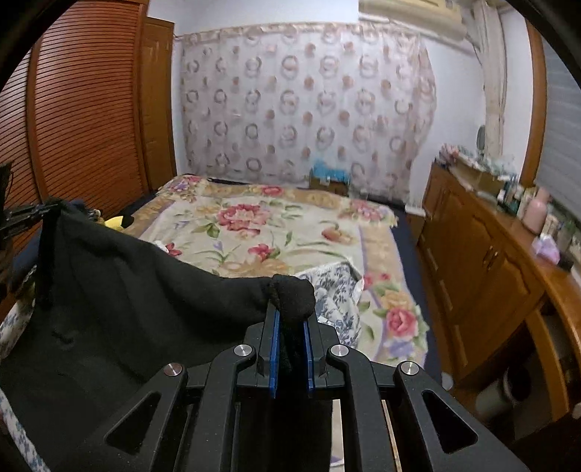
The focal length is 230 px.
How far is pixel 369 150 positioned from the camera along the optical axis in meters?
1.626

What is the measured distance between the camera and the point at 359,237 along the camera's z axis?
906 mm

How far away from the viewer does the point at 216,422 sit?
0.041m

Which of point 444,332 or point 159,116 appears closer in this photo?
point 444,332

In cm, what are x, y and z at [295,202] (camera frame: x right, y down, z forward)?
(2.4, -16.9, 114.7)

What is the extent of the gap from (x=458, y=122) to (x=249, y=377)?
2.109 metres

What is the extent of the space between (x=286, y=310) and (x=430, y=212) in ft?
6.059

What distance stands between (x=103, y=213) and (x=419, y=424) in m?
1.246

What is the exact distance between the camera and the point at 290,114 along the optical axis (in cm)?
162.6

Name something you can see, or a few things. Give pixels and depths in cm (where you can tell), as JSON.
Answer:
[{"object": "blue-and-white patterned garment", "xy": [336, 292]}, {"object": "black garment", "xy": [118, 314]}, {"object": "wooden cabinet", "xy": [488, 263], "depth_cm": 79.9}, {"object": "slatted wooden wardrobe", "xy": [88, 119]}]

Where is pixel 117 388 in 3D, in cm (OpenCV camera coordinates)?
(-16.0, 13.5, 12.9)

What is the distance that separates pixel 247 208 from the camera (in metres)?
1.069

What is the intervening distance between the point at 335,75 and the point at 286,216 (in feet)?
4.042

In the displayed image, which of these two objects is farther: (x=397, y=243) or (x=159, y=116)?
(x=159, y=116)

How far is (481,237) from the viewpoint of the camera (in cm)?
88.1

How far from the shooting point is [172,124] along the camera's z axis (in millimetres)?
1779

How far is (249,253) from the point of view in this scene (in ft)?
2.523
